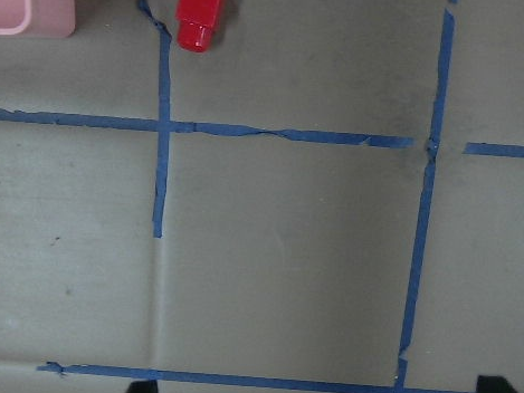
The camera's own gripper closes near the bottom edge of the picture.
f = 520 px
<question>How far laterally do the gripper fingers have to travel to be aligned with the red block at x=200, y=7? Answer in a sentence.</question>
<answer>It comes to 7.2 cm left.</answer>
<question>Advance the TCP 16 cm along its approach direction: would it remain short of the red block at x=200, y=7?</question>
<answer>yes</answer>
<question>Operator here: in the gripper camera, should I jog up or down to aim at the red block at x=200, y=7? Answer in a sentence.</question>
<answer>That's a move up.</answer>
